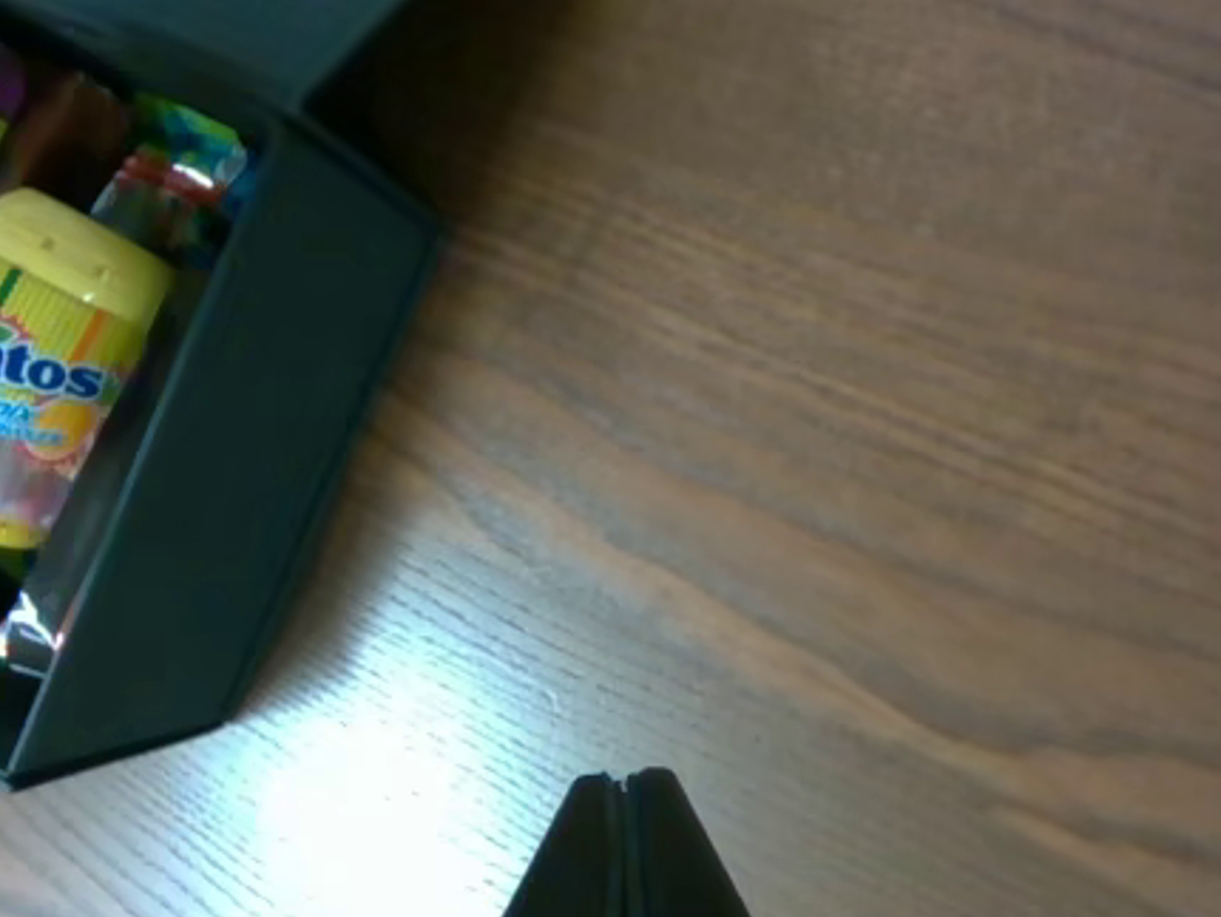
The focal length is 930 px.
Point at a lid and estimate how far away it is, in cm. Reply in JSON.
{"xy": [35, 234], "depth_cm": 24.1}
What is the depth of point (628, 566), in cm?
26.7
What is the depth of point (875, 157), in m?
0.252
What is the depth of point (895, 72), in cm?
25.1
